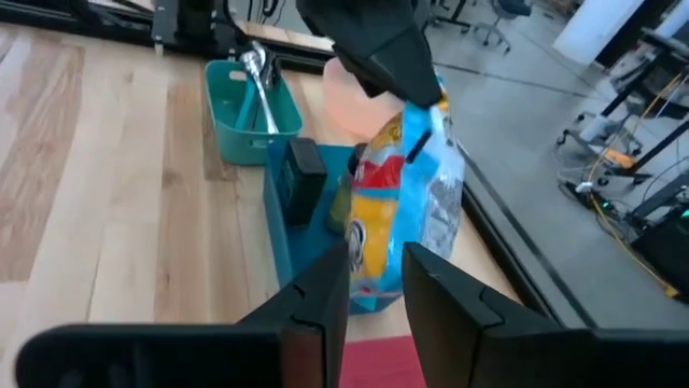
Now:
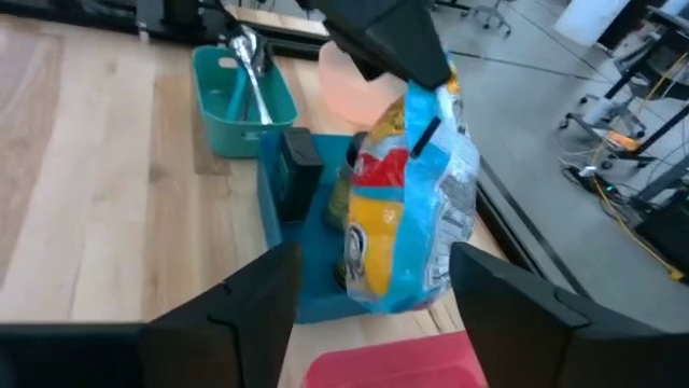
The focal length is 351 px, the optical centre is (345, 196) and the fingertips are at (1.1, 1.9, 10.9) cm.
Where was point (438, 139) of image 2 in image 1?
[429, 149]
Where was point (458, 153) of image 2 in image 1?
[446, 161]
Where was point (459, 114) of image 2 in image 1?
[448, 129]
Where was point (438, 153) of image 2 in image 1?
[429, 160]
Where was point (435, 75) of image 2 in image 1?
[428, 97]
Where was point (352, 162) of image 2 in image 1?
[353, 170]
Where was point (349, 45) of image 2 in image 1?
[354, 68]
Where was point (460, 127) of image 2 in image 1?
[448, 140]
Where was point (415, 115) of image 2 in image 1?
[410, 128]
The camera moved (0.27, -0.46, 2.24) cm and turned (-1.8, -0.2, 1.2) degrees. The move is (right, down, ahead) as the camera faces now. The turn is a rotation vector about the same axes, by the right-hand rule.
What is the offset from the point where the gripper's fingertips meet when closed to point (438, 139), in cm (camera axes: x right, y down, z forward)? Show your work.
Match in image 1: (429, 149)
Lens distortion: small
With the camera's turn undone = (429, 149) rotated by (1.8, 0.2, -1.2) degrees = (430, 136)
Shift in x = 430 − 438 = -8 px, too small to triangulate
Depth by eye ≈ 12.1 cm
Right of the camera = (x − centre x) × depth ÷ focal length = (438 − 345) × 12.1 ÷ 351 = 3.2 cm
Down from the camera = (y − centre y) × depth ÷ focal length = (139 − 196) × 12.1 ÷ 351 = -2.0 cm
From the fingertips = (right, down, depth) − fingertips = (3.2, -2.0, 12.1) − (1.1, 1.9, 10.9) = (2.1, -3.9, 1.2) cm
Between the fingers? no
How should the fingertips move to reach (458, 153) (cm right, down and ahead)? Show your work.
Match in image 1: (446, 161)
Lens distortion: small
With the camera's turn undone = (446, 161) rotated by (1.8, 0.2, -1.2) degrees = (447, 148)
Shift in x = 447 − 458 = -11 px
Pixels from centre = 447 − 345 = 102 px
Depth = (focal length × move right − pixels from centre × move ahead) ÷ shift = (351 × 0.27 − 102 × 2.24) ÷ (-11) = (94.77 − 228.48) ÷ (-11) = -133.71 ÷ (-11) = 12.2 cm
Right of the camera = (x − centre x) × depth ÷ focal length = (458 − 345) × 12.2 ÷ 351 = 3.9 cm
Down from the camera = (y − centre y) × depth ÷ focal length = (153 − 196) × 12.2 ÷ 351 = -1.5 cm
From the fingertips = (right, down, depth) − fingertips = (3.9, -1.5, 12.2) − (1.1, 1.9, 10.9) = (2.8, -3.4, 1.3) cm
Between the fingers? no
